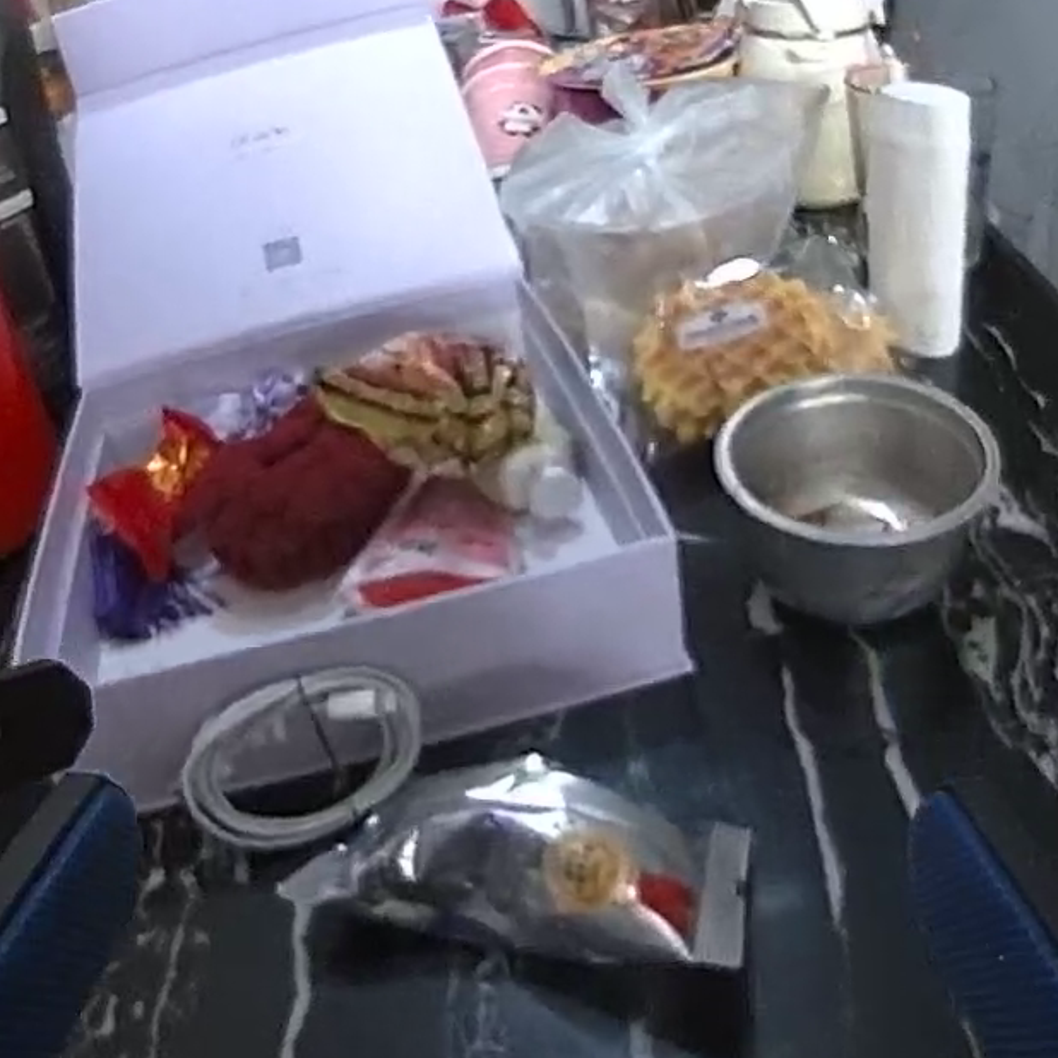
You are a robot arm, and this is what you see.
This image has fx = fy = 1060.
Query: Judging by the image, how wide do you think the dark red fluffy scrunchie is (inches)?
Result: 2.7 inches.
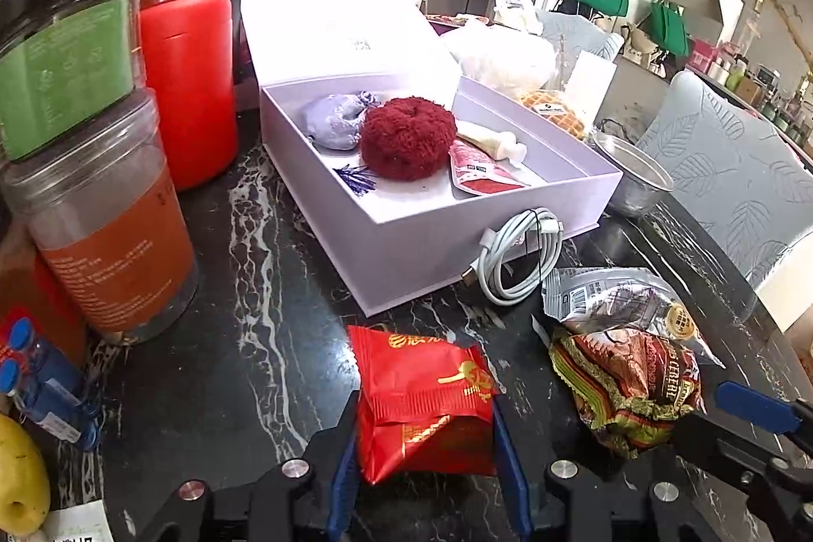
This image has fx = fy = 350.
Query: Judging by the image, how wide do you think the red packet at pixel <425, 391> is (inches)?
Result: 1.6 inches.
